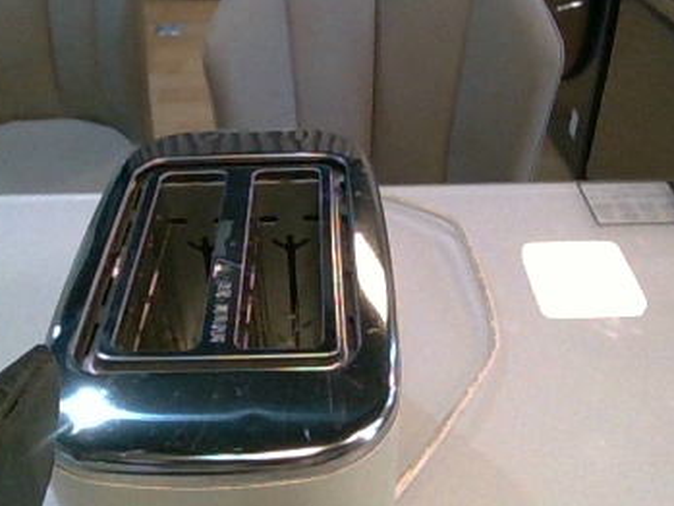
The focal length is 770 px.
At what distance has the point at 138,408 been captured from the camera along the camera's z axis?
29.3 centimetres

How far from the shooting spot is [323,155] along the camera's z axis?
0.440 m

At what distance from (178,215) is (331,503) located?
0.200 metres

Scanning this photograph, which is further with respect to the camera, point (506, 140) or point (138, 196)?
point (506, 140)

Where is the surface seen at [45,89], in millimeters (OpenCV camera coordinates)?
(-573, -321, 1473)

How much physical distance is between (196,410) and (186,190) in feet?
0.555

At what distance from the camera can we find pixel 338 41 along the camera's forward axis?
1.112 meters

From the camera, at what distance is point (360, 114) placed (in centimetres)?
117.5

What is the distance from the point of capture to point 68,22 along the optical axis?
1.376m

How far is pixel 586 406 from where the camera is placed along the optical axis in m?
0.545

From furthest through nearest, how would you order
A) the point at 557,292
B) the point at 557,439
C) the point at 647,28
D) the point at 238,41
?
the point at 647,28 → the point at 238,41 → the point at 557,292 → the point at 557,439

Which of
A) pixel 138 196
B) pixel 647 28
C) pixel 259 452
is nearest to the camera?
pixel 259 452

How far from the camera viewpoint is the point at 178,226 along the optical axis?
17.06 inches

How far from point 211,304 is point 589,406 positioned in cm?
31.7

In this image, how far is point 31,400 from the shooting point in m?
0.090

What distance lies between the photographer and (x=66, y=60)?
1426mm

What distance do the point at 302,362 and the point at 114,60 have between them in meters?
1.206

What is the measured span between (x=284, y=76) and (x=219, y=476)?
89.3 cm

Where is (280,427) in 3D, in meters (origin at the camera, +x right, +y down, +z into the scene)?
(-0.021, 0.064, 0.287)

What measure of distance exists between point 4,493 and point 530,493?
45.1cm

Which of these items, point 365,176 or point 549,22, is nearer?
point 365,176

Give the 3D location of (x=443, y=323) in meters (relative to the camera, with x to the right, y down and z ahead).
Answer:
(0.083, 0.055, 0.610)

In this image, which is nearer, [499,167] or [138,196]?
[138,196]
